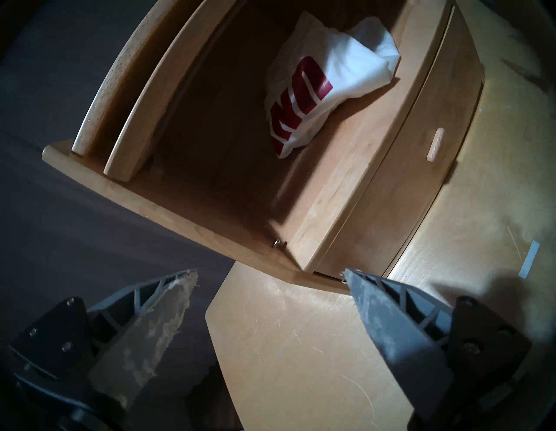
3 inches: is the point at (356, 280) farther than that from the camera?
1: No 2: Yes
2

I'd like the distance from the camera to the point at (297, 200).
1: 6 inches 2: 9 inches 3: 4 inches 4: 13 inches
2

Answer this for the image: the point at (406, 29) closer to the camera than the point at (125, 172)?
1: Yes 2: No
2

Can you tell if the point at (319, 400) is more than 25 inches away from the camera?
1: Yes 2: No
2

